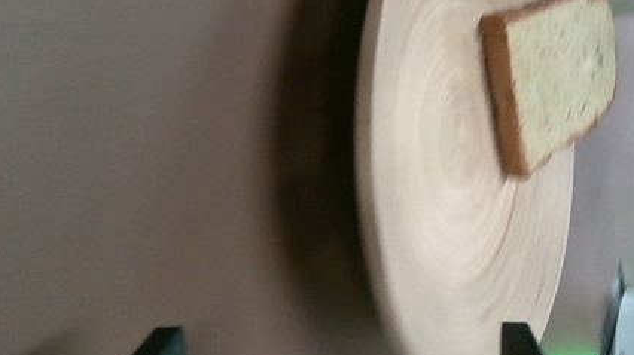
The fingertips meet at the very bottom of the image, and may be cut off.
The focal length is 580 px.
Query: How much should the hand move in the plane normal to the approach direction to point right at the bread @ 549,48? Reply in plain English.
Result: To line the gripper up with the bread @ 549,48 in its own frame, it should move 0.125 metres right and 0.092 metres up.
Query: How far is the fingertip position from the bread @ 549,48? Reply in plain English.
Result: The straight-line distance between the gripper tips and the bread @ 549,48 is 0.283 metres.
